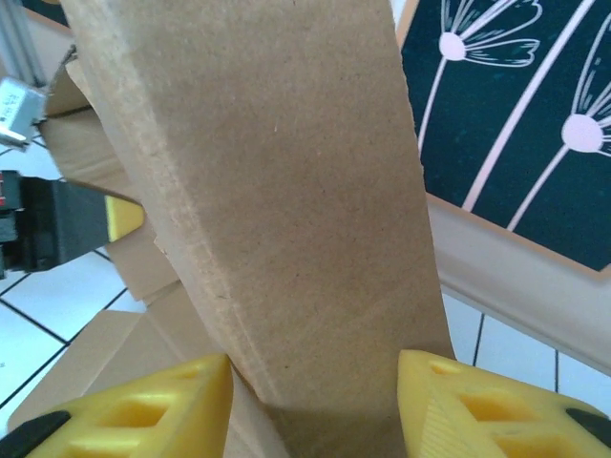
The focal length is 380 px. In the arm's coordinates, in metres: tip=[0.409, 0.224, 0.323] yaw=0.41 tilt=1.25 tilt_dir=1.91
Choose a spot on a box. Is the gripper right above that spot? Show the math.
Box: at (277, 180)
Where the gripper would land: (313, 372)
Error right in the picture ≈ -0.015 m
Error up in the picture ≈ 0.018 m
Picture right, in the arm's axes = (cos(yaw), sin(yaw)) = (cos(0.41), sin(0.41)) = (0.917, 0.399)
Picture up, in the arm's axes = (-sin(yaw), cos(yaw)) = (-0.399, 0.917)
Move = error right · picture right + error up · picture up = -0.015 · (0.917, 0.399) + 0.018 · (-0.399, 0.917) = (-0.021, 0.011) m
Target = tip + move = (0.409, 0.224) + (-0.021, 0.011) = (0.388, 0.235) m
Length of the move = √((-0.021)² + 0.011²) = 0.024 m
Lined up (within 0.02 m)? 0.024 ≥ 0.02, so no
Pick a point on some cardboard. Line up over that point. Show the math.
Cardboard: at (121, 347)
Where the gripper would land: (313, 372)
Error right in the picture ≈ -0.118 m
Error up in the picture ≈ 0.113 m
Picture right, in the arm's axes = (cos(yaw), sin(yaw)) = (cos(0.41), sin(0.41)) = (0.917, 0.399)
Picture up, in the arm's axes = (-sin(yaw), cos(yaw)) = (-0.399, 0.917)
Move = error right · picture right + error up · picture up = -0.118 · (0.917, 0.399) + 0.113 · (-0.399, 0.917) = (-0.153, 0.057) m
Target = tip + move = (0.409, 0.224) + (-0.153, 0.057) = (0.256, 0.281) m
Length of the move = √((-0.153)² + 0.057²) = 0.163 m
Lined up to begin with (within 0.02 m)? 0.163 ≥ 0.02, so no
